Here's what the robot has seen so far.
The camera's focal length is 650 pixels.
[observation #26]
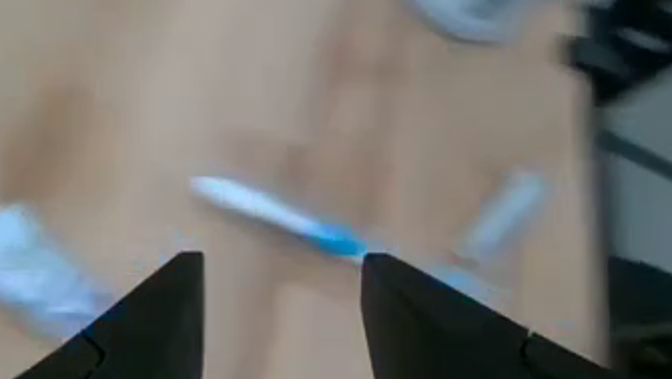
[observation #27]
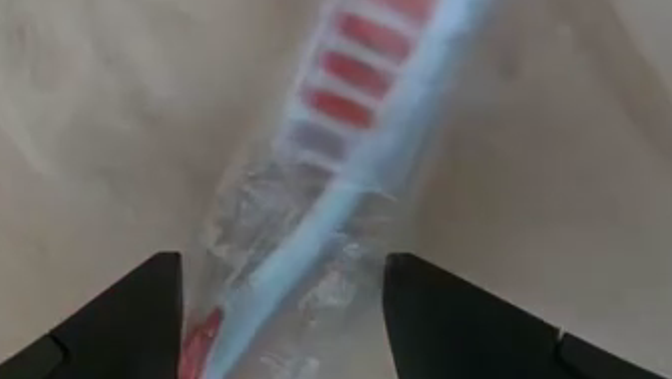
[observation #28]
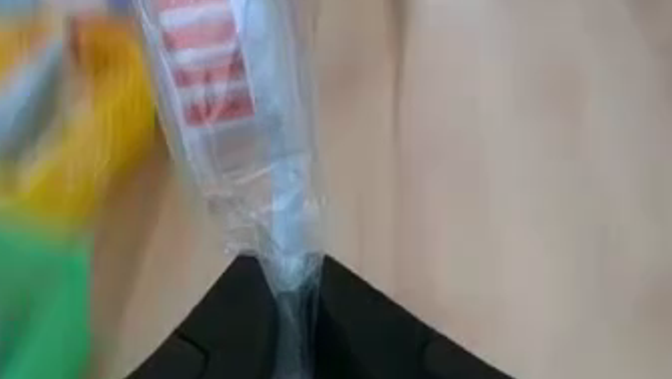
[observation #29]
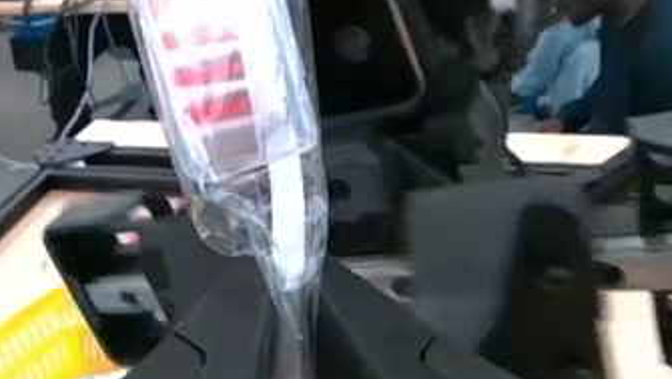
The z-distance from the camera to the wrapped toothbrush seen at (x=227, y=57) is 10.4 cm.
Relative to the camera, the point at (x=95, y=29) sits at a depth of 207.5 cm.
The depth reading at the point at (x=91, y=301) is 18.8 cm.
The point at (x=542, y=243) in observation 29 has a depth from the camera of 12.8 cm.
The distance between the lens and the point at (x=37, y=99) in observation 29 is 335.8 cm.
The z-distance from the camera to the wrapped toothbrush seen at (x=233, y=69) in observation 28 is 12.4 cm.
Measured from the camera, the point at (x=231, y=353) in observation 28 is 7.0 cm away.
